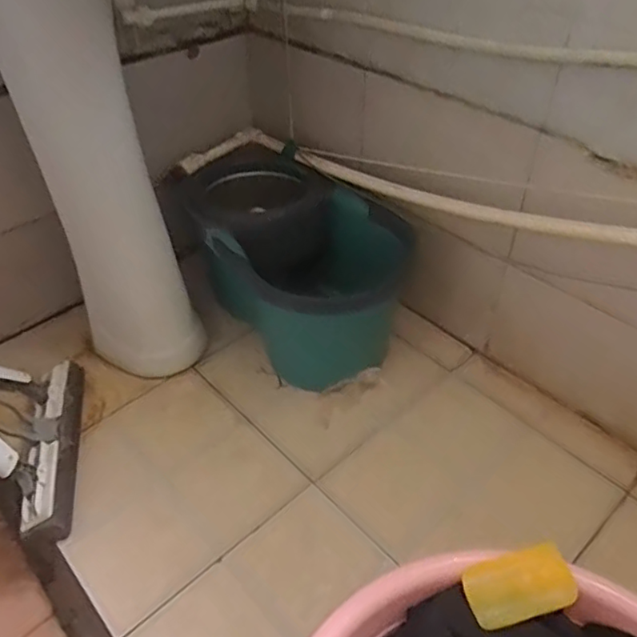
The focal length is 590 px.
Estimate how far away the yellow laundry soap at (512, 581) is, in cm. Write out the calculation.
Edge pixels: (468, 602), (570, 570)
Physical size ≈ 9.5 cm
Size in pixels = √((570 - 468)² + (602 - 570)²) = 107 px
Depth = focal length · physical size / size in pixels = 590 · 9.5 / 107 = 52.4 cm
